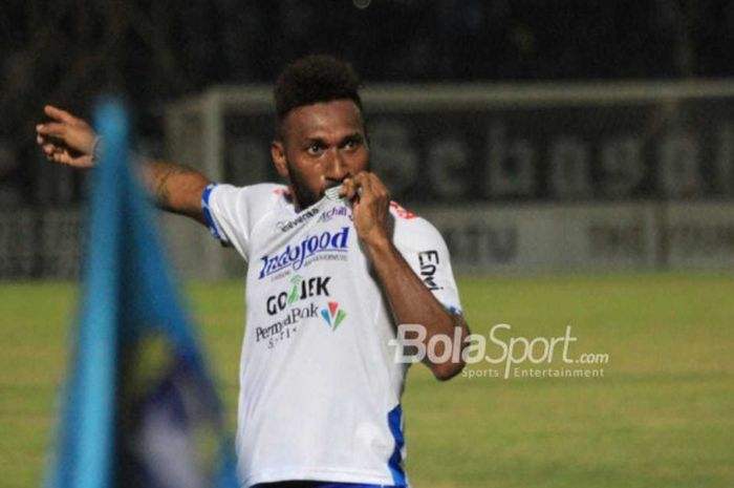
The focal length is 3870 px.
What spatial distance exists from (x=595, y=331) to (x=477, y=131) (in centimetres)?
1985

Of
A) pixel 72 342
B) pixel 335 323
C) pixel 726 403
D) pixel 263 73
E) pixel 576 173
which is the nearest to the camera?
pixel 72 342

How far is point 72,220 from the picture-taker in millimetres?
51844

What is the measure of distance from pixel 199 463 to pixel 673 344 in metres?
25.9

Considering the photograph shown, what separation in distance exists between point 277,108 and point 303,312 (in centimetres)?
60

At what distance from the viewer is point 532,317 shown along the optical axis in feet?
116

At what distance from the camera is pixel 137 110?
5994cm

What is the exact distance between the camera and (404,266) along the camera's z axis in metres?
7.83

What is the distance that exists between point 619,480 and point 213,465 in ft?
40.6

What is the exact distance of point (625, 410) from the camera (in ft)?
75.6

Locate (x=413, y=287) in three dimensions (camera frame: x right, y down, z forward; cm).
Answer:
(9, 9, 777)

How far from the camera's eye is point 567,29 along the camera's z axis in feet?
230

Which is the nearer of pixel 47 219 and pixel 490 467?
pixel 490 467

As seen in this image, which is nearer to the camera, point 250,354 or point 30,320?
point 250,354

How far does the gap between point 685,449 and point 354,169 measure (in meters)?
11.5

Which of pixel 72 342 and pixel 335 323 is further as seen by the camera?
pixel 335 323

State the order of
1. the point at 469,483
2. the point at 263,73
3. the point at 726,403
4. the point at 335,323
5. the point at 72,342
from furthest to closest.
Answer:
1. the point at 263,73
2. the point at 726,403
3. the point at 469,483
4. the point at 335,323
5. the point at 72,342

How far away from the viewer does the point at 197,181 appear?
9.24 m

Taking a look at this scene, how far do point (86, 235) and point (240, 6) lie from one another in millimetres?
64281

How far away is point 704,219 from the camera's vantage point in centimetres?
5087

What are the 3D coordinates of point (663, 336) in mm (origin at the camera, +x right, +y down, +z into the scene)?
(2488, 775, 32469)

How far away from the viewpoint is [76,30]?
69.7 m

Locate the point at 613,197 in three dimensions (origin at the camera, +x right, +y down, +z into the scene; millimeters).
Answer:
(3255, -608, 50969)
